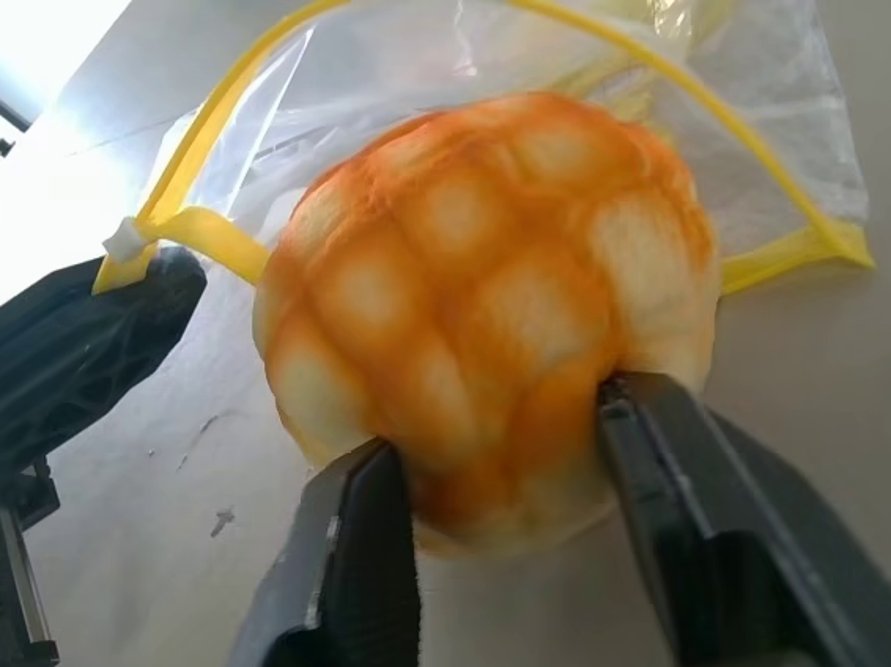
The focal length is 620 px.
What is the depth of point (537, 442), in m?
0.087
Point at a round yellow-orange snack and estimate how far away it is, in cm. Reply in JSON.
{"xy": [509, 250], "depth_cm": 8.2}
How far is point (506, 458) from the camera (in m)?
0.087
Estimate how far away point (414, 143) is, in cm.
9.3
